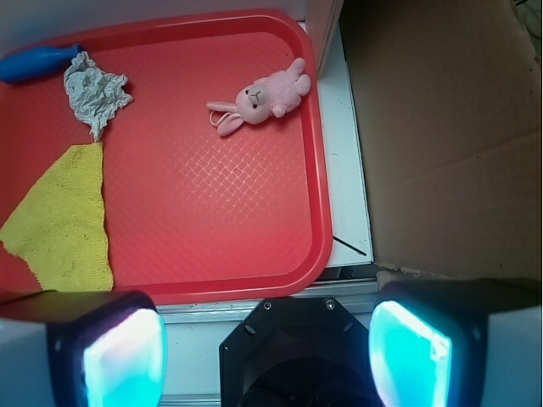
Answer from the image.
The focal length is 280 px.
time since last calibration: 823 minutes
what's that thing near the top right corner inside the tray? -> it's a small pink plush bunny.
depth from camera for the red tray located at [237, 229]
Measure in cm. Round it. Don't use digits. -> twenty-nine centimetres
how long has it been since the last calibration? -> it's been 823 minutes since the last calibration.
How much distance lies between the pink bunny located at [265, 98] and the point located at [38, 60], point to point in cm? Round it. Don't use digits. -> twenty-six centimetres
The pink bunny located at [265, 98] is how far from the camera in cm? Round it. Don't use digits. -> twenty-seven centimetres
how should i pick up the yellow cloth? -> pinch a bit of the fabric and lift
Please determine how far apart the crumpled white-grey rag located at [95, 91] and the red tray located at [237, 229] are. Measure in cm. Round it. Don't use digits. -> twenty-one centimetres
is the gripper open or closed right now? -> the gripper is open, with its two fingers spread well apart.
